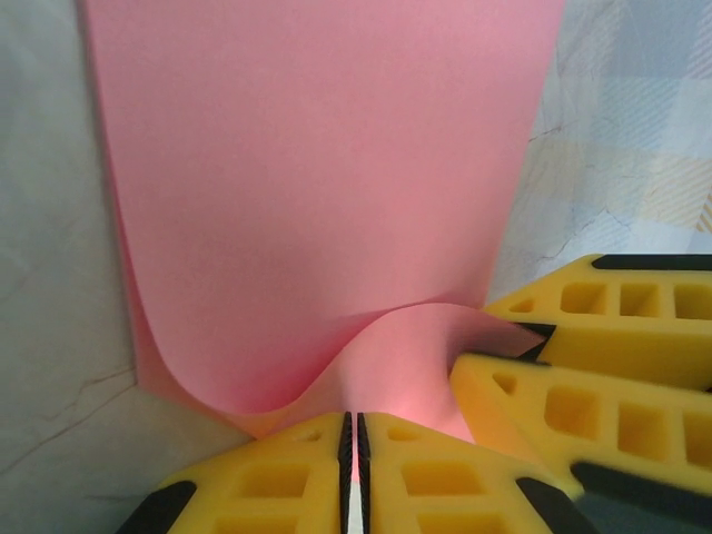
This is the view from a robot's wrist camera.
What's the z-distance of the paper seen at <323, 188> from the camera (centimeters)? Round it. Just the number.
7
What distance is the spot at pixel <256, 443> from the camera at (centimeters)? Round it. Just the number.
7
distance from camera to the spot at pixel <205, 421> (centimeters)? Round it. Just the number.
7
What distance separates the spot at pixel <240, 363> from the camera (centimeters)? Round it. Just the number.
7
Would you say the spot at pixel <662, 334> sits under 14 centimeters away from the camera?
yes
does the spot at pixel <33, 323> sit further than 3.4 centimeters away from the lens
yes
